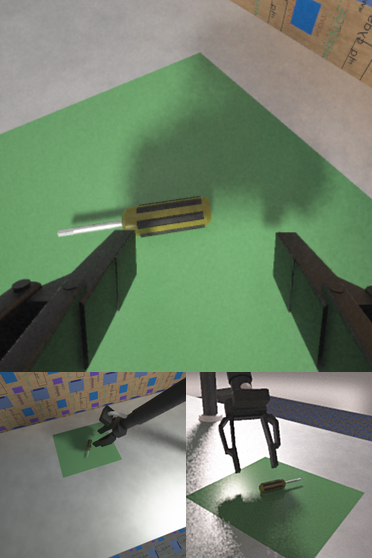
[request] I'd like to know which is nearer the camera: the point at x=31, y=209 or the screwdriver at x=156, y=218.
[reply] The screwdriver at x=156, y=218 is the nearer one.
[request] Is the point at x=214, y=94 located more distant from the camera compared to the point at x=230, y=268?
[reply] yes
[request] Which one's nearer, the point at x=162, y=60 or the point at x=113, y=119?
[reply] That's the point at x=113, y=119.
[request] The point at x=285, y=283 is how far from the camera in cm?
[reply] Roughly 10.4 cm from the viewpoint.
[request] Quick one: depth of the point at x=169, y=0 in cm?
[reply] About 33.6 cm.
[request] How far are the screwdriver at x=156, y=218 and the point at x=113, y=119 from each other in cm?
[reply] Somewhere around 11.9 cm.
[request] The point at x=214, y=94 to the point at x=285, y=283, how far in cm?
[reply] Estimated: 18.6 cm.
